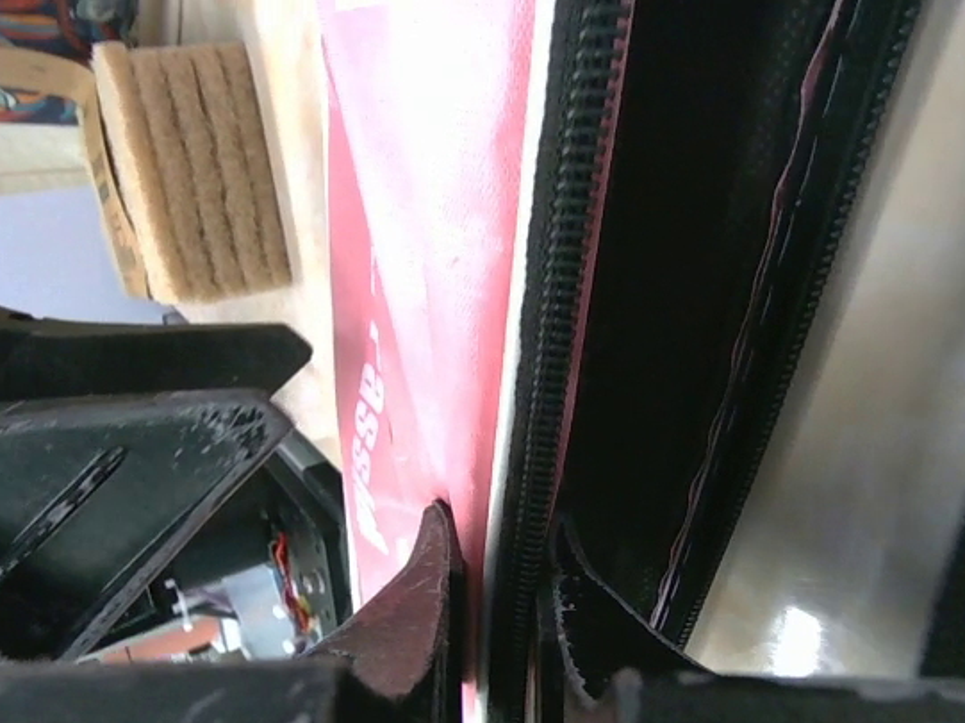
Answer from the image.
fingertips → the zipper at pixel [589, 31] (millimetres) = 99
